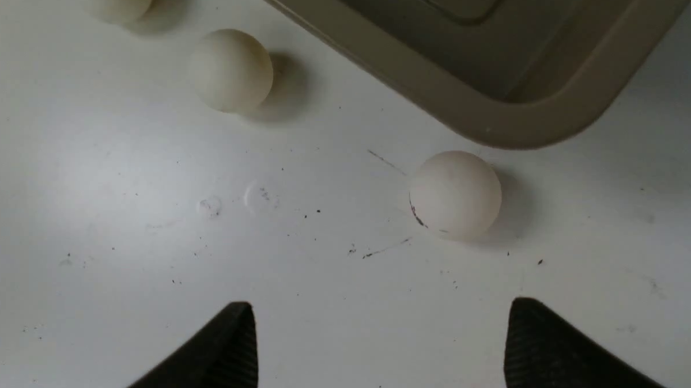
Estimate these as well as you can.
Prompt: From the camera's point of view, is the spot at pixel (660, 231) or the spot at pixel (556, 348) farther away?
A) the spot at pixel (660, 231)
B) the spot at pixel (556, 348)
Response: A) the spot at pixel (660, 231)

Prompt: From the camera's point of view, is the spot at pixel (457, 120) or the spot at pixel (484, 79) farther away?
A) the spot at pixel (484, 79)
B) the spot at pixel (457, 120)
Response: A) the spot at pixel (484, 79)

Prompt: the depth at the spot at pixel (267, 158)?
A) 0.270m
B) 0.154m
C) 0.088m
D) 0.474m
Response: A) 0.270m

